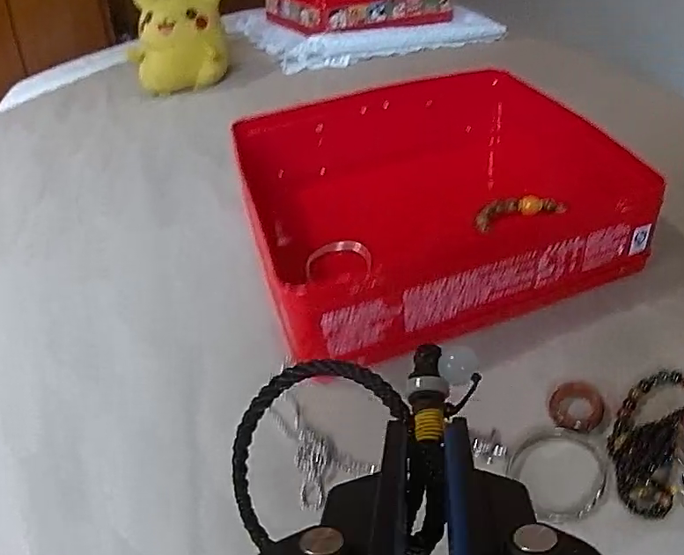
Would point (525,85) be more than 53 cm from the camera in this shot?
nope
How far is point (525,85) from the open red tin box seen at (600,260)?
18.8 cm
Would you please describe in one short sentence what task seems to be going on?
The gripper seems to be moving bracelets and other jewellery into the red box.
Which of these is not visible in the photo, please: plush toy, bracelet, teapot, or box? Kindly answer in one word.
Teapot
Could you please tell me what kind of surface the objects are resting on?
A table with a pale covering
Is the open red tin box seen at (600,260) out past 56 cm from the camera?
nope
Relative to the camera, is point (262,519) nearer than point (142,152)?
yep
